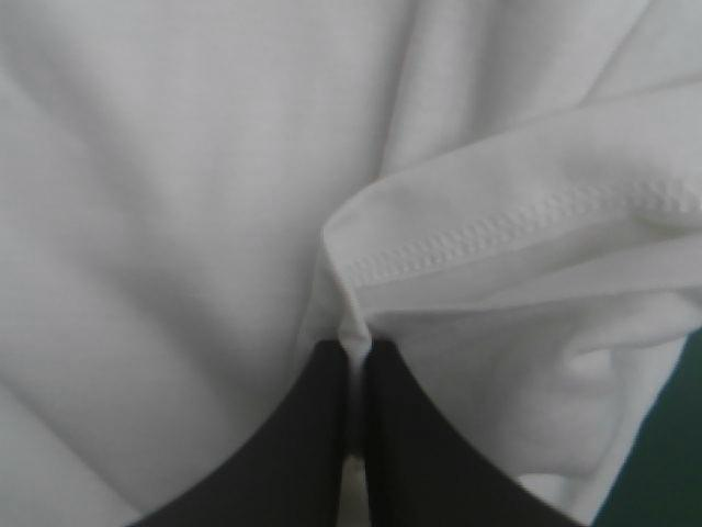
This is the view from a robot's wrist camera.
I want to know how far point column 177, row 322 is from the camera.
5.1 in
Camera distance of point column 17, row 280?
5.2 in
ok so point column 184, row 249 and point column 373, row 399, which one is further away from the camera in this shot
Point column 184, row 249
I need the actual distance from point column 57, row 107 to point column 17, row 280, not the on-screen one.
1.7 in
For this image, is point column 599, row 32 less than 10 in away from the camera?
Yes
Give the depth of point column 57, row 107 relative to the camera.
4.9 in
